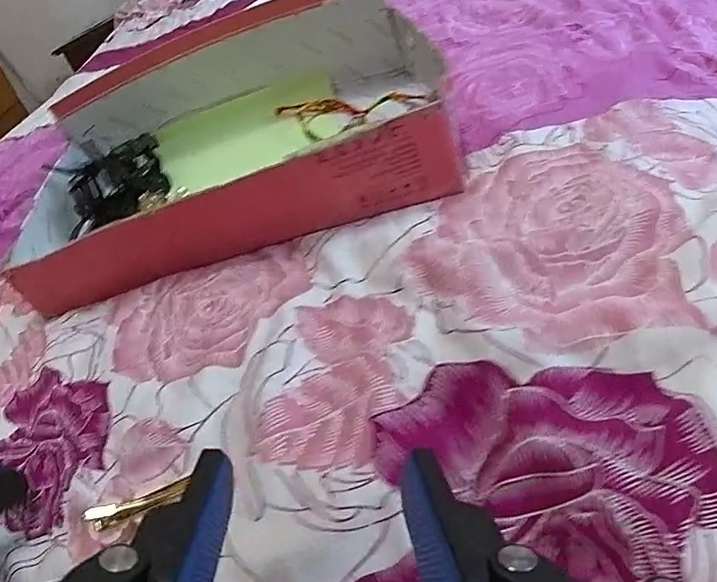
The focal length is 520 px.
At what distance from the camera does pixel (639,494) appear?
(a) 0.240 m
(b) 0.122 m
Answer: b
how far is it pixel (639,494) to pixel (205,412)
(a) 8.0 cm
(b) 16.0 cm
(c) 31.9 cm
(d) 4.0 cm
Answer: b
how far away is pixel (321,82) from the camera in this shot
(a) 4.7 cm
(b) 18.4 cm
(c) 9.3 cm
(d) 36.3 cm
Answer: d
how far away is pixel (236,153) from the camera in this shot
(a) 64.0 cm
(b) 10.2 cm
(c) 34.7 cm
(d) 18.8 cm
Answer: c
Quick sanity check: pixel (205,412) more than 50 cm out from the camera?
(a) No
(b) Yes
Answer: a
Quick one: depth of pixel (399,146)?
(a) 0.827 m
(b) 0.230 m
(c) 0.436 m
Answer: b
